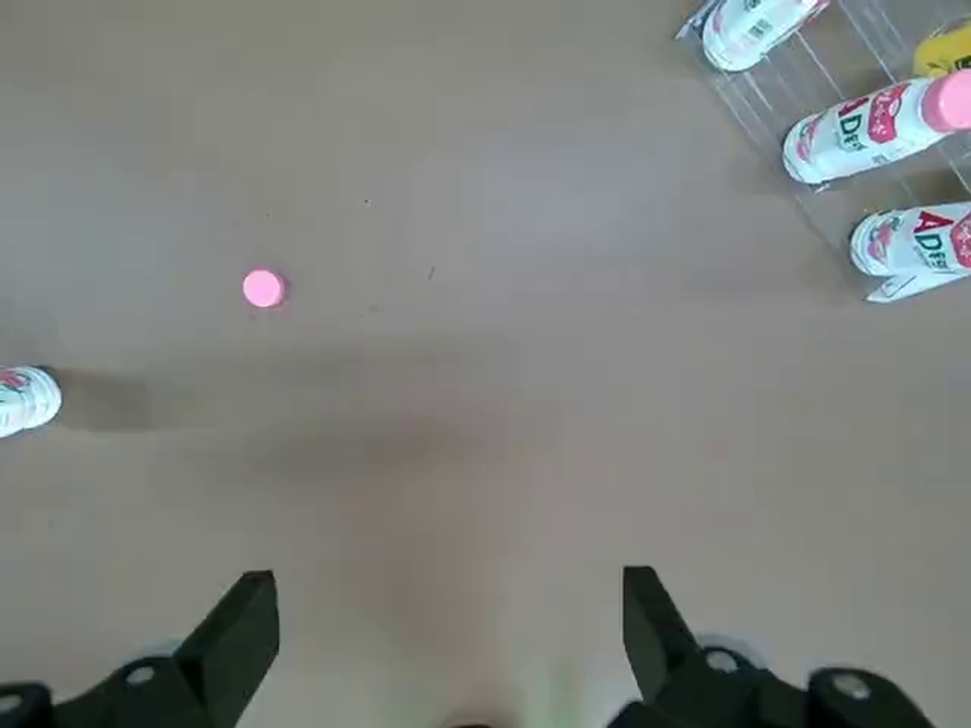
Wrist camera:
[request] Is the cap at [261, 288] less broad than 0.088m? Reply YES or NO.
[reply] YES
[request] To put the bottle where the cap at [261, 288] is, should it go right or left in the photo?
[reply] right
[request] Relative to where the bottle is in the frame, is the cap at [261, 288] up or down?
[reply] up
